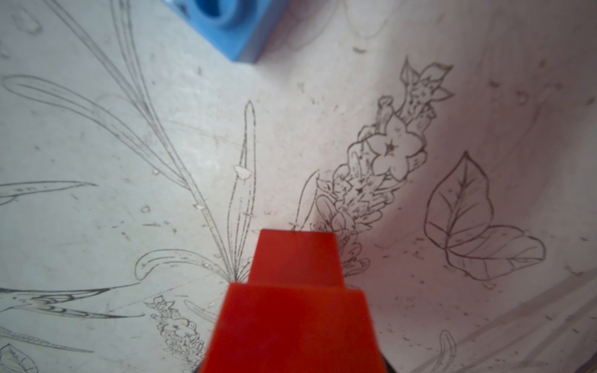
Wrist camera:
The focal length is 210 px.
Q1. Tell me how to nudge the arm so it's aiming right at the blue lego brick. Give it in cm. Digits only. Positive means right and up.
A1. -1, 10

